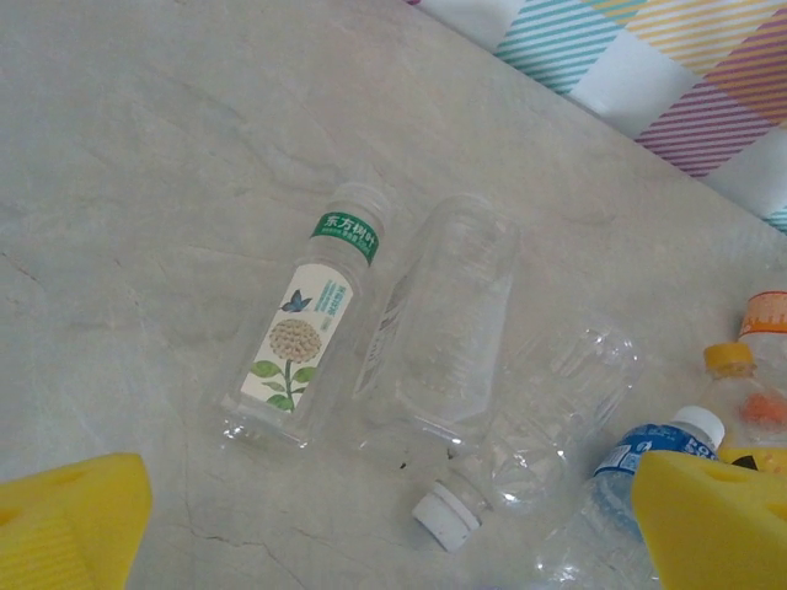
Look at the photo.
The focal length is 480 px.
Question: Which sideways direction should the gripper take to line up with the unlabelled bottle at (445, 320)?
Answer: right

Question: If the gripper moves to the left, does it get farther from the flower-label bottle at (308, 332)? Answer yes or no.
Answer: no

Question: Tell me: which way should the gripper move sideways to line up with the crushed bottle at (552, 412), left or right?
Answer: right

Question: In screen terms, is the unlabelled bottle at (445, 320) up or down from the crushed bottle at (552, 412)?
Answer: up

